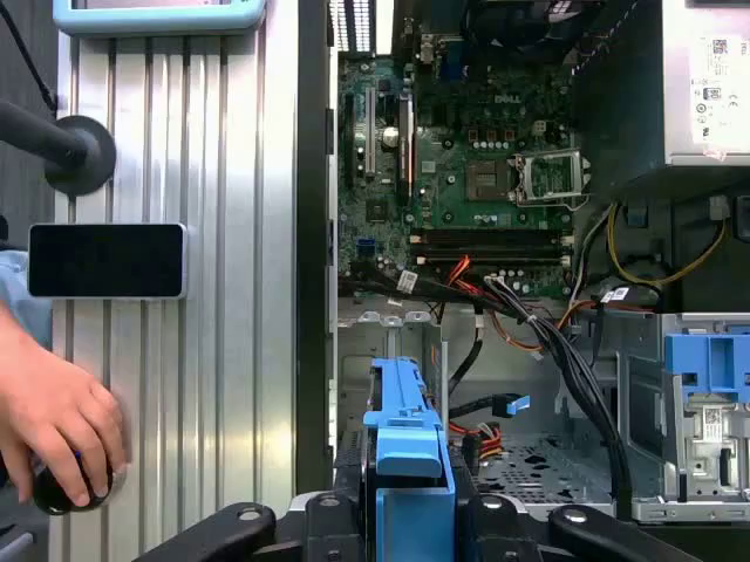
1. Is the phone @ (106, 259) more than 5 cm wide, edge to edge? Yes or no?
yes
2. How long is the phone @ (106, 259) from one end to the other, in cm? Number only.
16.7
